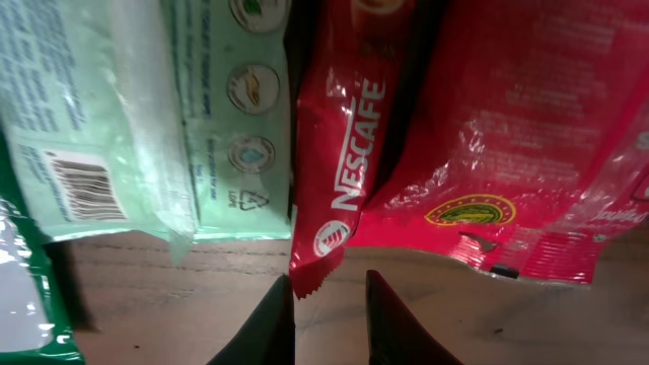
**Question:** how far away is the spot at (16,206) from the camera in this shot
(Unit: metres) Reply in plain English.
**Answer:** Estimated at 0.099 metres.

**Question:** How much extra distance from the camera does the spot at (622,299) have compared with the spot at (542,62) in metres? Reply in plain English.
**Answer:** About 0.108 metres further away.

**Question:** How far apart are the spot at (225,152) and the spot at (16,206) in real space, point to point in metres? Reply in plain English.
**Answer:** It comes to 0.070 metres.

